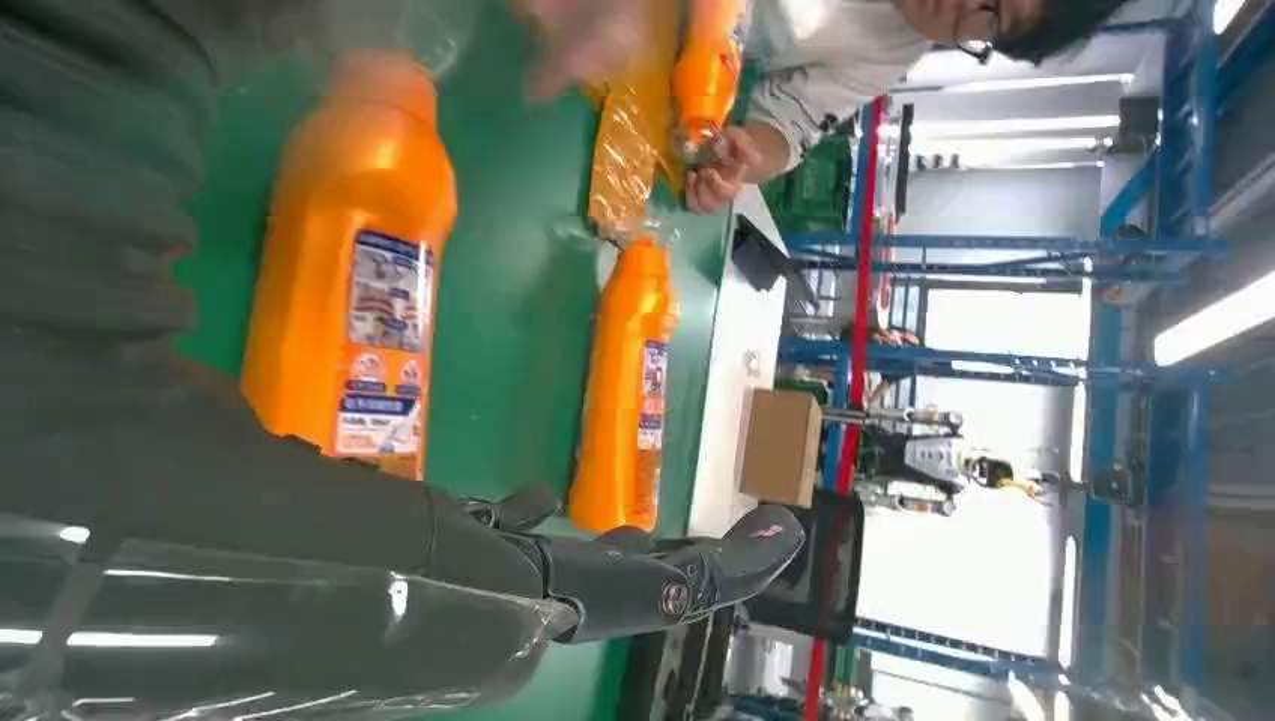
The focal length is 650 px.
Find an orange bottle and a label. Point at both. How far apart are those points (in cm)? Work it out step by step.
Orange bottle: at (334, 398), depth ≈ 26.7 cm
Label: at (391, 254), depth ≈ 29.1 cm
Gap in the image plane ≈ 6.5 cm
Depth gap = 29.1 − 26.7 = 2.4 cm
Total distance = √(gap in the image plane² + depth gap²) = √(6.5² + 2.4²) = 6.9 cm
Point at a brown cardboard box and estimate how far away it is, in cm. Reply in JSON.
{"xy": [785, 421], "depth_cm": 125.9}
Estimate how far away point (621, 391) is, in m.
0.559
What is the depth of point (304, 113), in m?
0.303
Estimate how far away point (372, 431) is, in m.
0.278
